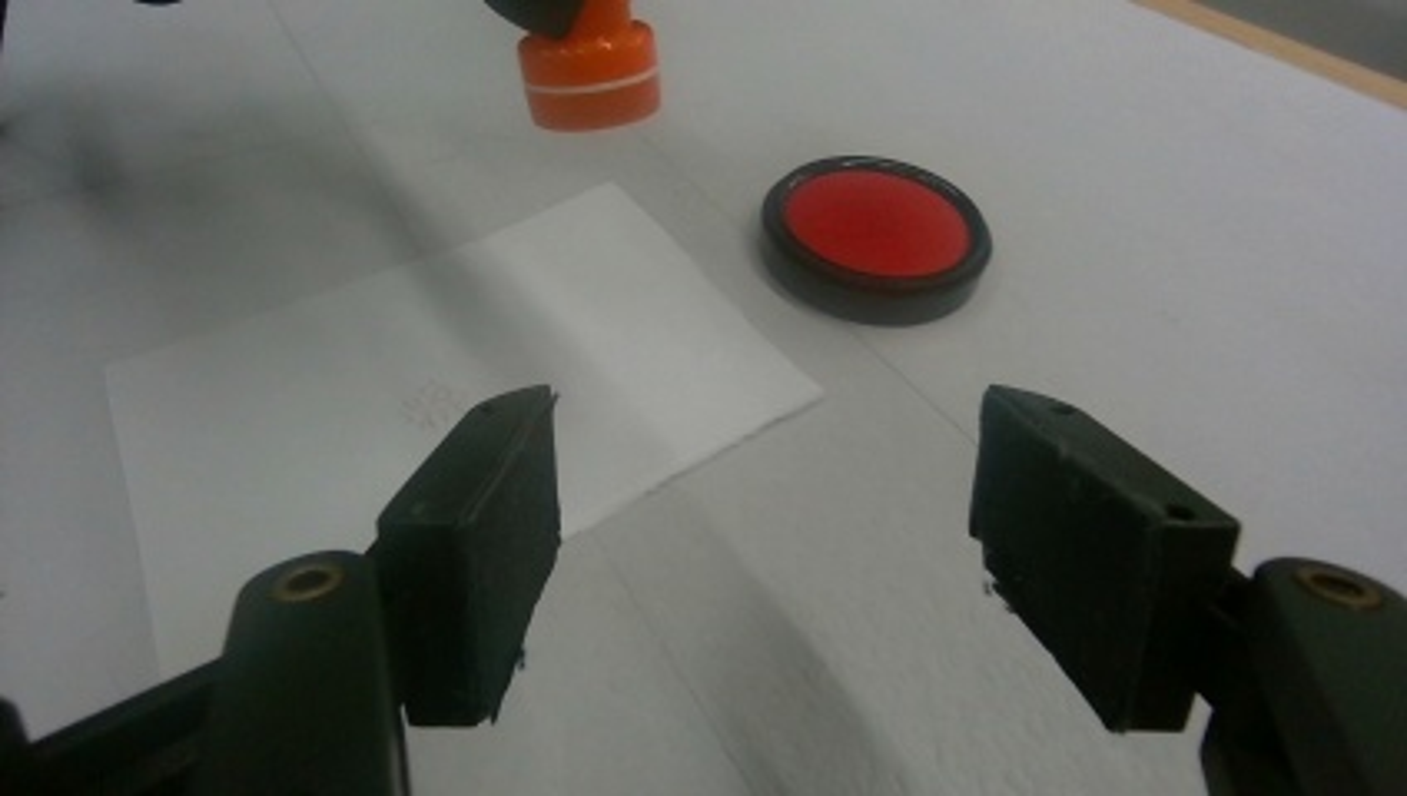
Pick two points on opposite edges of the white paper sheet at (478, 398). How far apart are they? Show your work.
Actual size ≈ 15.0 cm
Opposite edges: (137, 523), (733, 306)
Apparent size = √((733 − 137)² + (523 − 306)²) = 634 px
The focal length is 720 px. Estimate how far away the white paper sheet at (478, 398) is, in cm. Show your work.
Distance = focal length × actual size / apparent size = 720 × 15.0 / 634 = 17.0 cm
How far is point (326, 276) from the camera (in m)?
0.207
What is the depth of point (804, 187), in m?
0.227
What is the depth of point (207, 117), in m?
0.263
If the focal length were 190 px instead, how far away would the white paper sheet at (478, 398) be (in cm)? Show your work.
Distance = focal length × actual size / apparent size = 190 × 15.0 / 634 = 4.5 cm
